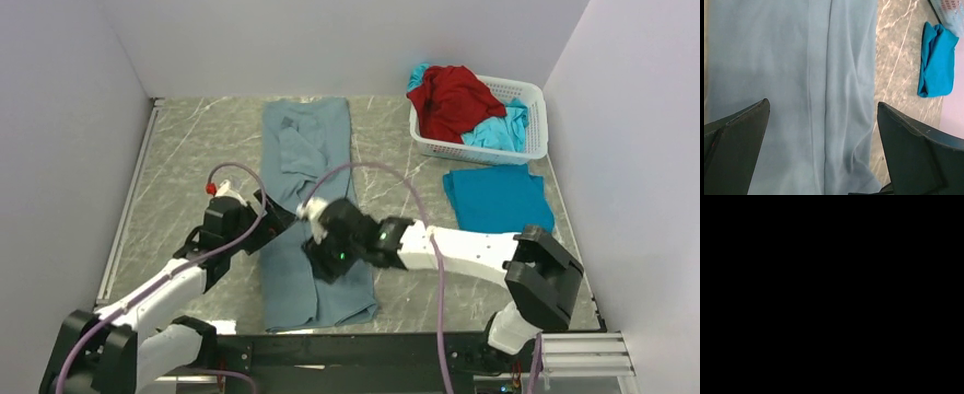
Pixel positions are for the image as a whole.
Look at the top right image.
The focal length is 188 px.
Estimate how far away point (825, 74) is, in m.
0.256
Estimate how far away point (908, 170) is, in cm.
8.9
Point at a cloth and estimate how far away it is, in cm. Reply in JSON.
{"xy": [797, 52], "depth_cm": 21.7}
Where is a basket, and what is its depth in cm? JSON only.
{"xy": [953, 0], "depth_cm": 43.2}
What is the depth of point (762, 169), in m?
0.202
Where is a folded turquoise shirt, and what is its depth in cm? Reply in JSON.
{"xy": [937, 59], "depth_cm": 51.6}
